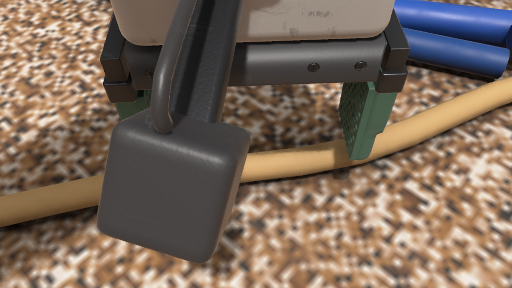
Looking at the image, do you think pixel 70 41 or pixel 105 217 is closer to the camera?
pixel 105 217

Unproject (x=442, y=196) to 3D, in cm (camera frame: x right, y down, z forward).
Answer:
(11.0, 3.1, 24.9)

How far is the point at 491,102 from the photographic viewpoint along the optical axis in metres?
0.277

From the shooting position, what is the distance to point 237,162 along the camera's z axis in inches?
3.03

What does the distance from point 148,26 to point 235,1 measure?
0.165 feet

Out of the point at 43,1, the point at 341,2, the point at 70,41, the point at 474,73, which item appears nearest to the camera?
the point at 341,2

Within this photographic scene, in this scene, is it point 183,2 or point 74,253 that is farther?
point 74,253

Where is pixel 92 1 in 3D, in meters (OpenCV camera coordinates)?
(-0.147, -0.128, 0.381)

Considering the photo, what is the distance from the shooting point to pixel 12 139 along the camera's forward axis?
0.282m

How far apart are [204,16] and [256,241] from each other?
15.8cm

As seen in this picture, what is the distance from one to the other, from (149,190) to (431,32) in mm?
305

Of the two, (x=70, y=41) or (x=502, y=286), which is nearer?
(x=502, y=286)

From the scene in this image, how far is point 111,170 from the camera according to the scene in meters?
0.077

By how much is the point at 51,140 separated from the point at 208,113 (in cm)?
22.9

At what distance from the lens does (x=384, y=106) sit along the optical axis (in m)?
0.187

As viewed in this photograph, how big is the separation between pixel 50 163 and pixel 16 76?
9.6 centimetres

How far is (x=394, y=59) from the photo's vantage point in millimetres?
167

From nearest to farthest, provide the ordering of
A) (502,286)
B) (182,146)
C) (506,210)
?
(182,146), (502,286), (506,210)

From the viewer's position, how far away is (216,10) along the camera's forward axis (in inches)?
3.97

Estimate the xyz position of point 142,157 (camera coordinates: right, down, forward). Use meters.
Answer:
(-0.020, 0.002, 0.075)

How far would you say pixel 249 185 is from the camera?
10.09 inches

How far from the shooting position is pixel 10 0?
0.384 metres

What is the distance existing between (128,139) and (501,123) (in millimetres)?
280
